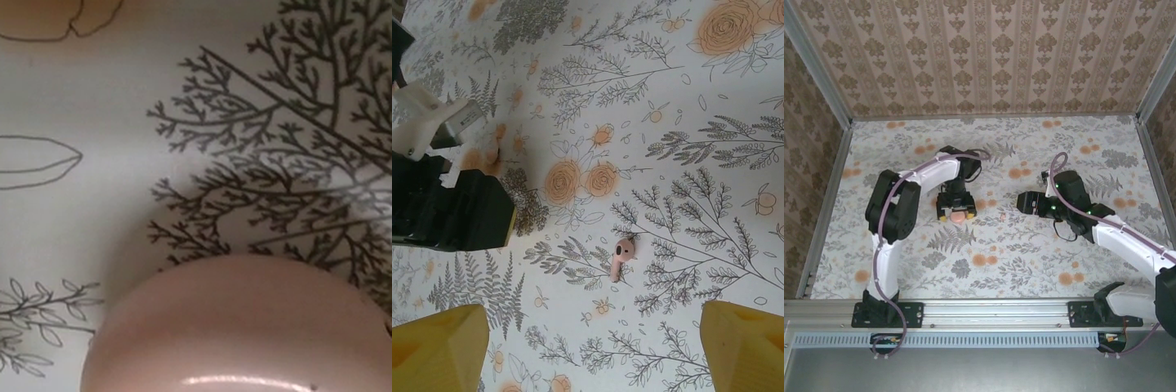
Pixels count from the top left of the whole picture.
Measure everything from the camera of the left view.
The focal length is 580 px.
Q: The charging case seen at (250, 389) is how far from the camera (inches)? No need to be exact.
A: roughly 3 inches
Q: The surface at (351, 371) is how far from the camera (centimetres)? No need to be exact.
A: roughly 7 centimetres
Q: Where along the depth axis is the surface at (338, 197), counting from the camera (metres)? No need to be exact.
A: roughly 0.08 metres
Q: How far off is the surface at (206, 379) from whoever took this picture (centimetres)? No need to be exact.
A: roughly 7 centimetres
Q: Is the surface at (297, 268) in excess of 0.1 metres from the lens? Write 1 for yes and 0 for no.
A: 0
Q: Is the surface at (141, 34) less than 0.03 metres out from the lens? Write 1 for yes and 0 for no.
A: 0
